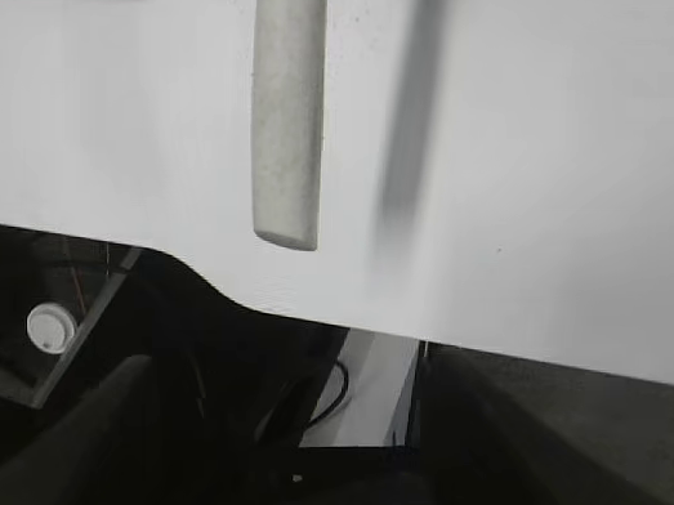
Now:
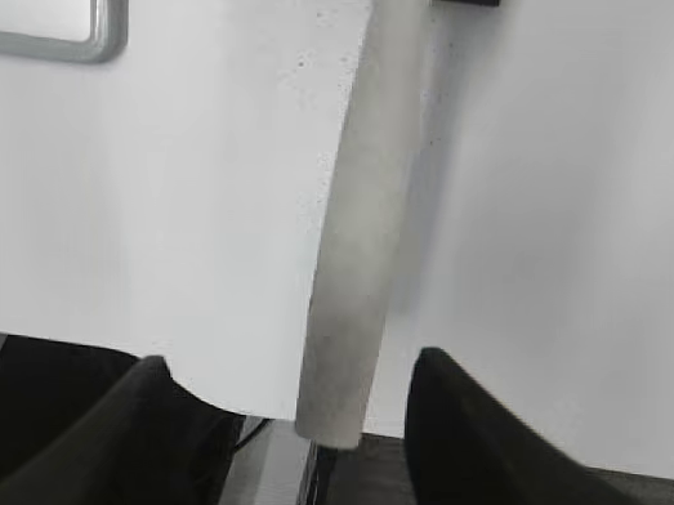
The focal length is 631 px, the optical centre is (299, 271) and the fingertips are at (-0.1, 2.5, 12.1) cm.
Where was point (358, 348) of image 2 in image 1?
[287, 124]
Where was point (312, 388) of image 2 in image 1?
[257, 172]
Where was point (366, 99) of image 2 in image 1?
out of view
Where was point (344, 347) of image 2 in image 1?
[275, 123]
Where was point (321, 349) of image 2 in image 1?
[257, 132]
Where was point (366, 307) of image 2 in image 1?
[287, 85]
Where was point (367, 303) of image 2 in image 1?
[287, 81]
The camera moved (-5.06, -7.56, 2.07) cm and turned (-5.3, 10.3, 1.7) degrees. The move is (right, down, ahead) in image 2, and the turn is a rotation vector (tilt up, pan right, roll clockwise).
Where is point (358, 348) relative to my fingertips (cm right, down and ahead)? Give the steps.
Match in image 1: (287, 124)
Lens distortion: small
Corrected for the turn = (287, 124) rotated by (5.3, -10.3, -1.7) degrees = (164, 59)
Disparity in y = 59 − 348 = -289 px
Pixels from centre = 59 − 271 = -212 px
Depth = (focal length × move down − pixels from centre × move ahead) ÷ disparity = (631 × (-7.56) − (-212) × 2.07) ÷ (-289) = (-4770.36 − (-438.84)) ÷ (-289) = -4331.52 ÷ (-289) = 15.0 cm
Right of the camera = (x − centre x) × depth ÷ focal length = (358 − 299) × 15.0 ÷ 631 = 1.4 cm
Down from the camera = (y − centre y) × depth ÷ focal length = (348 − 271) × 15.0 ÷ 631 = 1.8 cm
Offset = (right, down, depth) − fingertips = (1.4, 1.8, 15.0) − (-0.1, 2.5, 12.1) = (1.5, -0.7, 2.9) cm
Between the fingers? no
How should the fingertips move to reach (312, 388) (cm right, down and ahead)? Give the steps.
Match in image 1: (257, 172)
Lens distortion: small
Corrected for the turn = (257, 172) rotated by (5.3, -10.3, -1.7) degrees = (134, 110)
Disparity in y = 110 − 388 = -278 px
Pixels from centre = 110 − 271 = -161 px
Depth = (focal length × move down − pixels from centre × move ahead) ÷ disparity = (631 × (-7.56) − (-161) × 2.07) ÷ (-278) = (-4770.36 − (-333.27)) ÷ (-278) = -4437.09 ÷ (-278) = 16.0 cm
Right of the camera = (x − centre x) × depth ÷ focal length = (312 − 299) × 16.0 ÷ 631 = 0.3 cm
Down from the camera = (y − centre y) × depth ÷ focal length = (388 − 271) × 16.0 ÷ 631 = 3.0 cm
Offset = (right, down, depth) − fingertips = (0.3, 3.0, 16.0) − (-0.1, 2.5, 12.1) = (0.4, 0.5, 3.9) cm
Between the fingers? no
